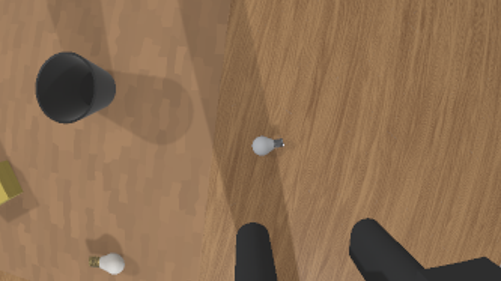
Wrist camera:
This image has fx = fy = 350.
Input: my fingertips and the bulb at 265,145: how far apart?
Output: about 299mm
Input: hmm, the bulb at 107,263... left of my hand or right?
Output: left
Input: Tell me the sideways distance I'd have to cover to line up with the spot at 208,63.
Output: 70mm left
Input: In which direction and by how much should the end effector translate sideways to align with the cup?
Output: 248mm left
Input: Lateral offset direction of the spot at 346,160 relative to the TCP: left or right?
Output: right
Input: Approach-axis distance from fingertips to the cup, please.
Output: about 295mm
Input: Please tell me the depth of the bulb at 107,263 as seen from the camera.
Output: about 417mm
